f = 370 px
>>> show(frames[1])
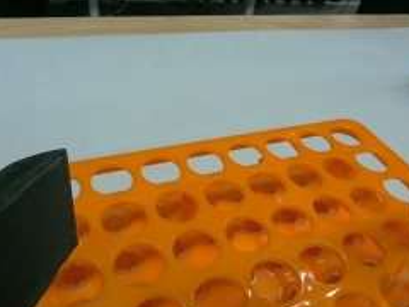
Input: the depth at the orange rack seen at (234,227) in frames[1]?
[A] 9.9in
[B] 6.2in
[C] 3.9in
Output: [B]
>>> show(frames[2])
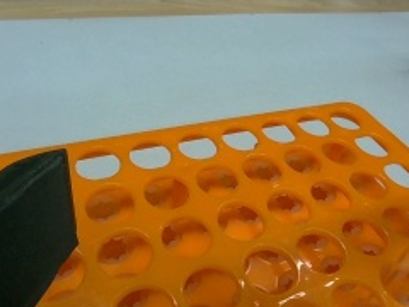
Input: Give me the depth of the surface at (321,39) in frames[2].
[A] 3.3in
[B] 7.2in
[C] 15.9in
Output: [C]
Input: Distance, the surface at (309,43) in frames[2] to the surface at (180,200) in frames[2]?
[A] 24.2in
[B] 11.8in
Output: [B]
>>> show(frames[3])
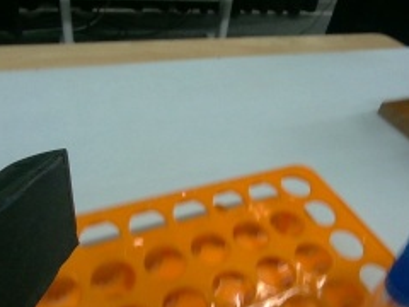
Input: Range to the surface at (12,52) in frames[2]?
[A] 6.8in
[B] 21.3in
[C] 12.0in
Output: [C]
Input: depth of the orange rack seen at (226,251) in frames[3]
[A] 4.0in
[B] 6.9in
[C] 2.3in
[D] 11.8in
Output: [B]
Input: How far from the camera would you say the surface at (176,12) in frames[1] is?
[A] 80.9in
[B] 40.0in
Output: [A]
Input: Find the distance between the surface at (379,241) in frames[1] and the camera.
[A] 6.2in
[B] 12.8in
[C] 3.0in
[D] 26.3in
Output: [A]
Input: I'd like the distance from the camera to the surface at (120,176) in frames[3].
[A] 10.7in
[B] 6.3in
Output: [A]
